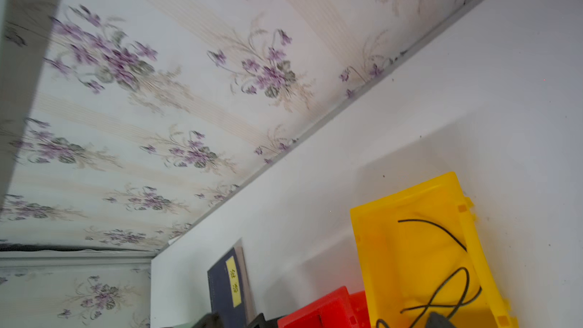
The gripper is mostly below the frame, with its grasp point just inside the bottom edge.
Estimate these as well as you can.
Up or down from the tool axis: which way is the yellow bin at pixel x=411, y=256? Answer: Down
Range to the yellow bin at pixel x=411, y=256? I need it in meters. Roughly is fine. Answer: Roughly 0.32 m
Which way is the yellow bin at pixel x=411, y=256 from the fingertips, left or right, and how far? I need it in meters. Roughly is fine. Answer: 0.12 m right
